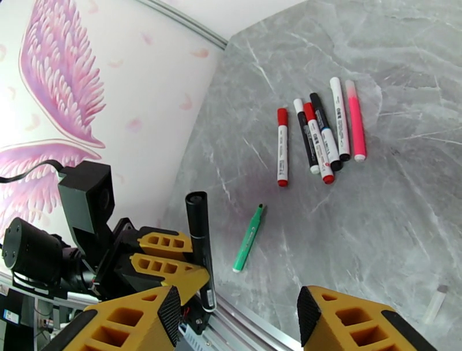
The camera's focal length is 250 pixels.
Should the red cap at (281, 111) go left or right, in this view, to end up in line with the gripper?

Left

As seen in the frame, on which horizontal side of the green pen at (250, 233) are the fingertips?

Left

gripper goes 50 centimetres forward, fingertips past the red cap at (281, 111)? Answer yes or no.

Yes

